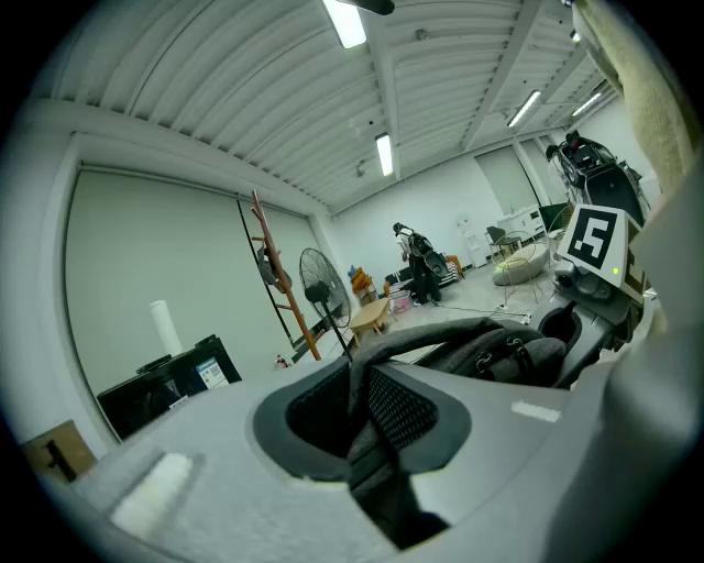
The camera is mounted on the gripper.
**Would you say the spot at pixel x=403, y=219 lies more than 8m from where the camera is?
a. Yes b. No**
b. No

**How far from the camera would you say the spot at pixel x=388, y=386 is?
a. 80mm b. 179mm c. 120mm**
a. 80mm

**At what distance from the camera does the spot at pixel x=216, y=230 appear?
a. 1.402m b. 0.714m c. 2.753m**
a. 1.402m

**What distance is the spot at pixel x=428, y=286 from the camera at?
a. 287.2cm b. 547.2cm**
a. 287.2cm

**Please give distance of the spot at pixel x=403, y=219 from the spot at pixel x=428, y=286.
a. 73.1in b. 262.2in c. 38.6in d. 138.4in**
a. 73.1in

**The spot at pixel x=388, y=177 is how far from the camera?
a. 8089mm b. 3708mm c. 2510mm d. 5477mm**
b. 3708mm

